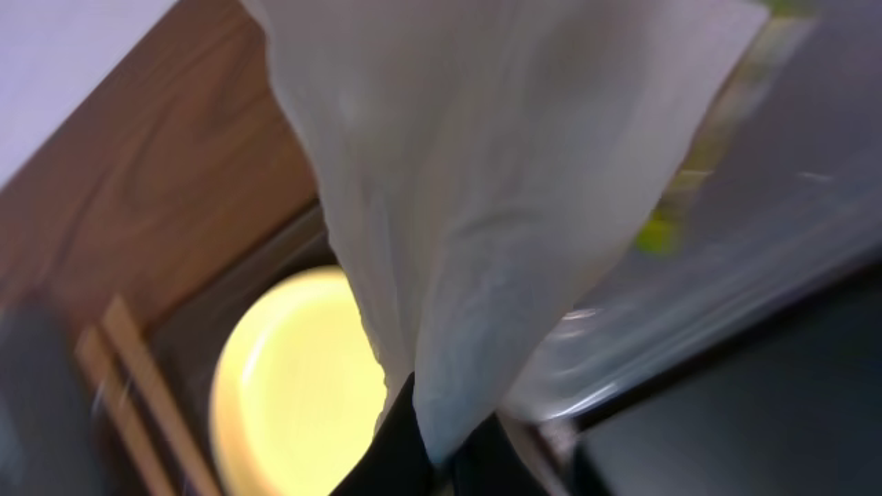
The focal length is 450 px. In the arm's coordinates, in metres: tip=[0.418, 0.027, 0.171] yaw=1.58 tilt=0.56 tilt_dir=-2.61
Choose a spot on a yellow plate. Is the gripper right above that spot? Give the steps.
Yellow plate: at (298, 390)
Spot straight below the gripper: (527, 319)
Offset right in the picture ≈ -0.154 m
Offset up in the picture ≈ -0.055 m
Picture right, in the arm's axes = (cos(yaw), sin(yaw)) = (cos(1.58), sin(1.58)) = (-0.009, 1.000)
Picture up, in the arm's axes = (-sin(yaw), cos(yaw)) = (-1.000, -0.009)
Move = offset right · picture right + offset up · picture up = -0.154 · (-0.009, 1.000) + (-0.055) · (-1.000, -0.009) = (0.056, -0.154) m
New position = tip + move = (0.418, 0.027) + (0.056, -0.154) = (0.474, -0.127) m
Length of the move = √(0.056² + (-0.154)²) = 0.164 m
Lined up (within 0.02 m)? 0.164 ≥ 0.02, so no
